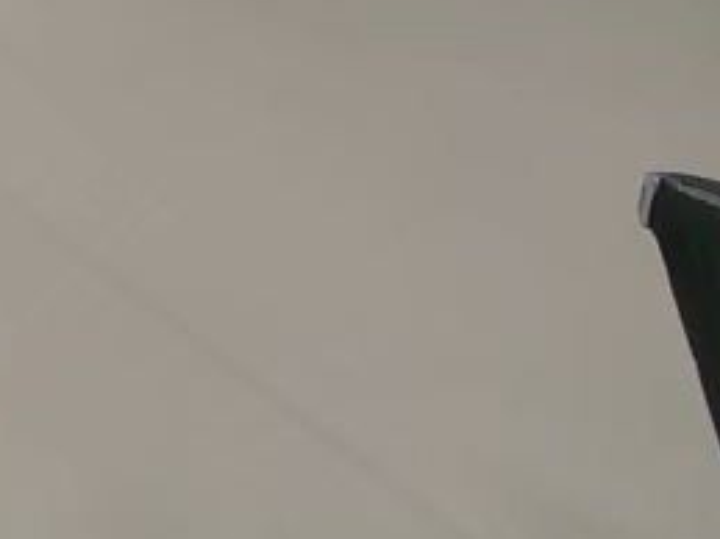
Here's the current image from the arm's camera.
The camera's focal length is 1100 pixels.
Operator: Point (x=229, y=432) is how far from point (x=704, y=320) (metres)? Just the number.
Robot: 0.185
Operator: What's the distance from my viewpoint to point (x=229, y=432) (metres)? Just the number.
Robot: 0.273
Operator: what depth is point (x=132, y=365) at
Measure in metres. Just the number.
Robot: 0.281
Operator: Is the distance from the camera to point (x=704, y=320) greater than the distance to point (x=143, y=298)?
Robot: no
